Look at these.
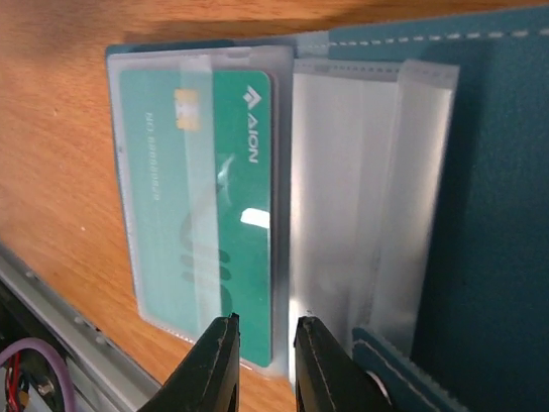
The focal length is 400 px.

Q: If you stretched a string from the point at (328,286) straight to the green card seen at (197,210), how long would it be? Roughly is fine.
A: 4 cm
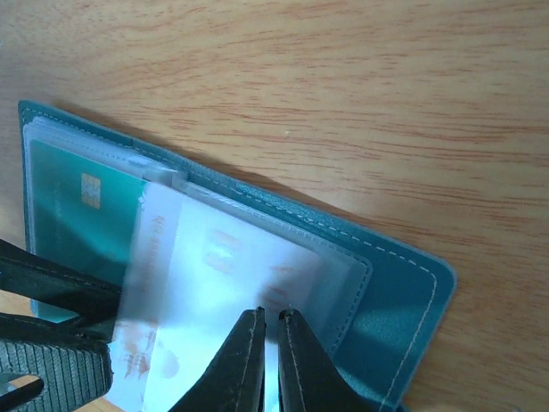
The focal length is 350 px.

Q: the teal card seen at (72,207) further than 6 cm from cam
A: yes
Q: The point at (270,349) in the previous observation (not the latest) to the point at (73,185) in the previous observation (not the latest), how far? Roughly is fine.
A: 15 cm
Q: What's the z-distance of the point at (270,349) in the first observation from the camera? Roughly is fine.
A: 11 cm
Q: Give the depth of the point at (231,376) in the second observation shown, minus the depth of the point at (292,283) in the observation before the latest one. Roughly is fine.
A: -4 cm
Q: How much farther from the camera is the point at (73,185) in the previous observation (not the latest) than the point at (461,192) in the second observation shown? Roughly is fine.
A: 13 cm
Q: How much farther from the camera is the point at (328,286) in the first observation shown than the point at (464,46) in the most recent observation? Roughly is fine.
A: 3 cm
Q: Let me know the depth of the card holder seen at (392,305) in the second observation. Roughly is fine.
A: 8 cm
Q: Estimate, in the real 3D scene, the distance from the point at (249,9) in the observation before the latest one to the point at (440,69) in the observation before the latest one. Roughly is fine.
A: 6 cm
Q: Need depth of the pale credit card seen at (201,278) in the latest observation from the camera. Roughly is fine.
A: 10 cm
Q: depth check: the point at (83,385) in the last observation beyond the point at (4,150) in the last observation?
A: no
